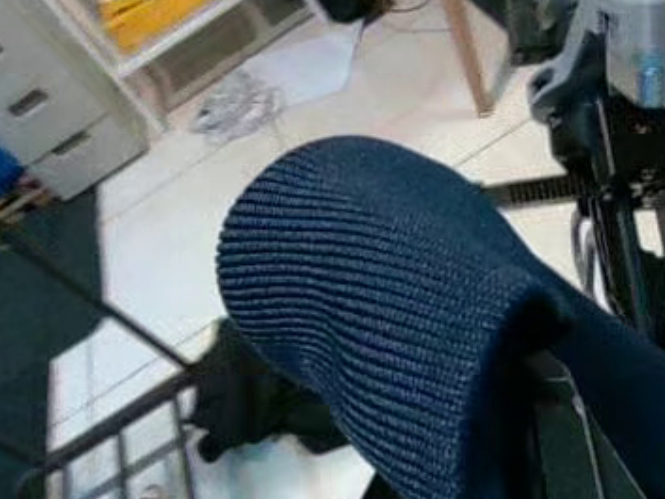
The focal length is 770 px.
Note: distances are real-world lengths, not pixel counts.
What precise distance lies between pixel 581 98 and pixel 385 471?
23.1 cm

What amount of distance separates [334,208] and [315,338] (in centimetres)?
1.5

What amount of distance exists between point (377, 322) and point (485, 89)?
138.4 centimetres

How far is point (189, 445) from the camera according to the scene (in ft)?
4.205

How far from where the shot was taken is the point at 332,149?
0.102 metres

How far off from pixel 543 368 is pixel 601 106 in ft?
0.668

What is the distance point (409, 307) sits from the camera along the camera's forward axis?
7.6 centimetres

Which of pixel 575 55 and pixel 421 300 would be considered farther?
pixel 575 55

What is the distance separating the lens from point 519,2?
308mm

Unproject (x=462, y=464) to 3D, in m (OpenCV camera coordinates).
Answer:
(0.011, 0.019, 0.066)

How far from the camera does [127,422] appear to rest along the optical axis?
1216 mm

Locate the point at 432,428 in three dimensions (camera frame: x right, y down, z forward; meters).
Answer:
(0.009, 0.016, 0.068)

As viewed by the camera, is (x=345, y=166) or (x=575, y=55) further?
(x=575, y=55)

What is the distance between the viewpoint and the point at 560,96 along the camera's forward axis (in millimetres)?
279

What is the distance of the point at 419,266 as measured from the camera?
0.258 feet

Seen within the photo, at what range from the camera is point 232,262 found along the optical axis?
9.7 centimetres

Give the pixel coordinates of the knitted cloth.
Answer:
[385,321]
